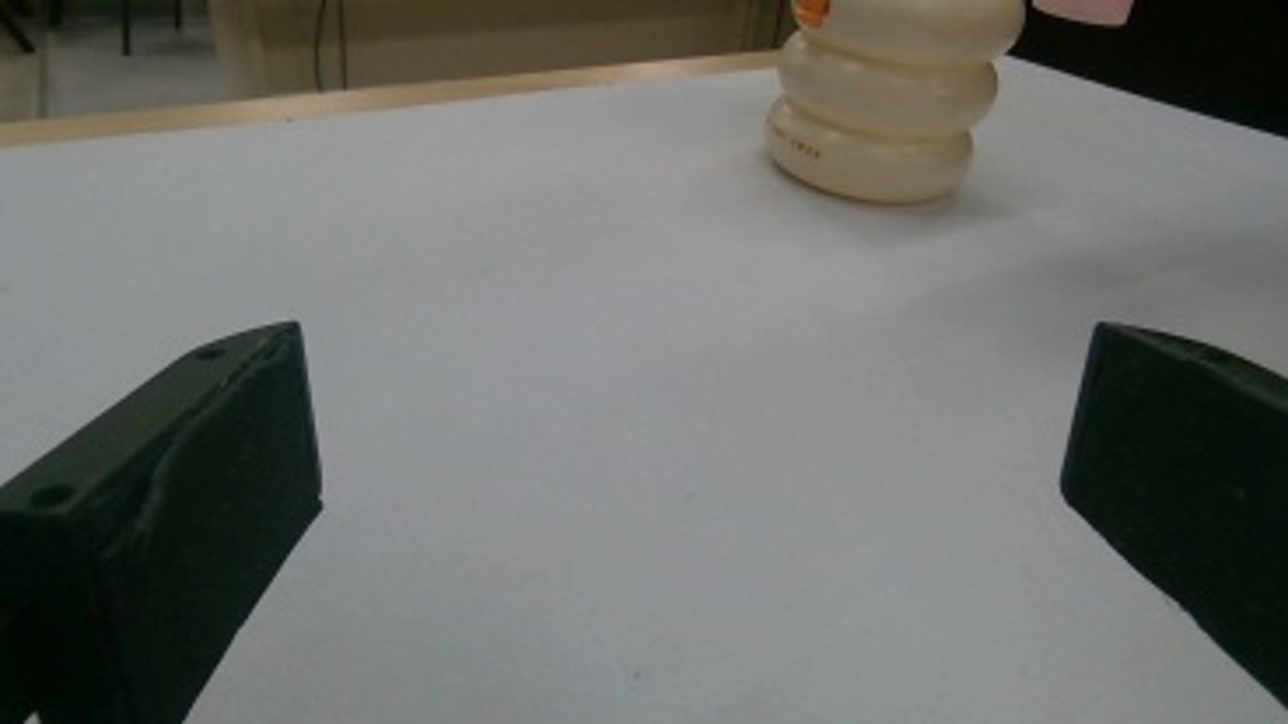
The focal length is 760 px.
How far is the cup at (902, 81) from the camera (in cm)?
34.1
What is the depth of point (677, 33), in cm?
180.3
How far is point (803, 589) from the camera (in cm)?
17.8
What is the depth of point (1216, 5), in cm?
67.4
